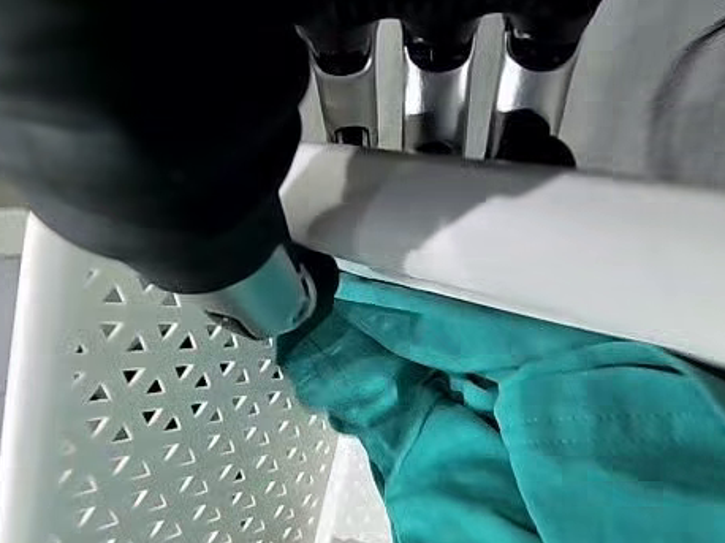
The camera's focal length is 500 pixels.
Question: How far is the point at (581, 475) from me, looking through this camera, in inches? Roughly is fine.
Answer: 5 in

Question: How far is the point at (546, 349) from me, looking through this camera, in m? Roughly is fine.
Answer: 0.13 m

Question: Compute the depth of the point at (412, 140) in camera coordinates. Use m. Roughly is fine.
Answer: 0.13 m

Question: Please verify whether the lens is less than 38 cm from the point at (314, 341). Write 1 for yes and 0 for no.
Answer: 1

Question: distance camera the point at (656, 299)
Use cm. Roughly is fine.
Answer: 7 cm

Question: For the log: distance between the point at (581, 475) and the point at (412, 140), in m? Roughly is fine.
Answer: 0.09 m

